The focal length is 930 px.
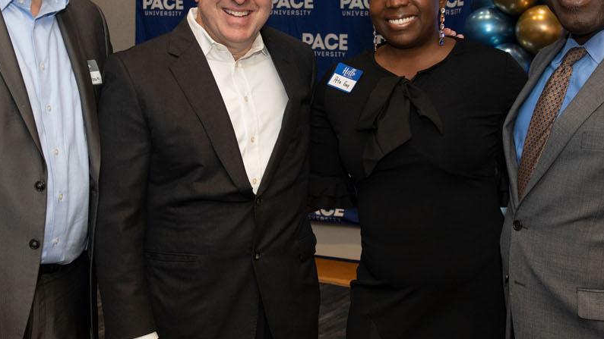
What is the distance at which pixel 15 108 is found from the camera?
1.91 metres

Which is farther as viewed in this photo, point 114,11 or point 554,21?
point 114,11

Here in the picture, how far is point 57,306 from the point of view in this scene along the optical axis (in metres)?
2.05

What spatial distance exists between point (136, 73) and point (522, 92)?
0.79 metres

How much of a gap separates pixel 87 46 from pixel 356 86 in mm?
637

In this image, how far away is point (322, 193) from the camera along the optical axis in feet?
7.29

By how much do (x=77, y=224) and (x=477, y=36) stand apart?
2.88 meters

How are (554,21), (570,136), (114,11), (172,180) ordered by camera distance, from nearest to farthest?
(570,136)
(172,180)
(554,21)
(114,11)

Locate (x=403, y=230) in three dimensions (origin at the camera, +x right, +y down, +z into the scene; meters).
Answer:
(0.22, 0.13, 2.05)

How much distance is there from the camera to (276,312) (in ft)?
6.64

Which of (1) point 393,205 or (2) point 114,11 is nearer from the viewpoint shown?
(1) point 393,205

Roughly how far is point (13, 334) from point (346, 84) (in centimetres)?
94

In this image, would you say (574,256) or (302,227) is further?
(302,227)

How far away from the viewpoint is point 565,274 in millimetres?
1706

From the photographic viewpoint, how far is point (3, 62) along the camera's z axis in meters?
1.91

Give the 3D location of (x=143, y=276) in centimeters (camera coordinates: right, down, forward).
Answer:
(-34, 23, 197)

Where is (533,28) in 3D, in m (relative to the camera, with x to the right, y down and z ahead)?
(1.04, -0.64, 4.26)

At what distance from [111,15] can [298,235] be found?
5.20 metres

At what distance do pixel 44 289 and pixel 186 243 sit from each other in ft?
1.11

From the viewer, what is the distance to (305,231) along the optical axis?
212cm

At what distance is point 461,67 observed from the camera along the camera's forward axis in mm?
2107

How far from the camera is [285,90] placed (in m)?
2.10

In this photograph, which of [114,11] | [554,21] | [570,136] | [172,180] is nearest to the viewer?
[570,136]
